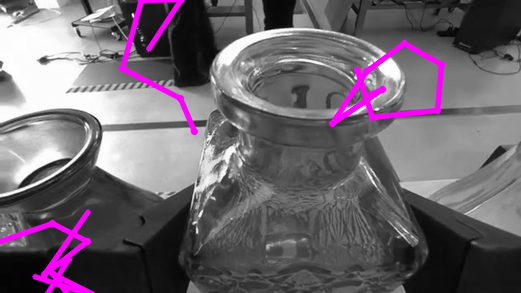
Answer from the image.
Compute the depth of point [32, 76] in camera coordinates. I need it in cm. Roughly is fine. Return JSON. {"result_cm": 239}
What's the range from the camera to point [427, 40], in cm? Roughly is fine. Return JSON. {"result_cm": 282}
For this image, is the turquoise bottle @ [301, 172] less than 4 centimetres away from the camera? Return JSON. {"result": false}
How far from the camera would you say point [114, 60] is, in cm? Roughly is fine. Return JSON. {"result_cm": 258}
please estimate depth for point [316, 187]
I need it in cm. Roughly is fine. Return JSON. {"result_cm": 7}
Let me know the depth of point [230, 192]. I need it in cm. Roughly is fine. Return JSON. {"result_cm": 7}
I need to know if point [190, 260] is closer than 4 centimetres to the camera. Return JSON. {"result": false}
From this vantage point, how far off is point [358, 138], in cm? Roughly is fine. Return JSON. {"result_cm": 6}
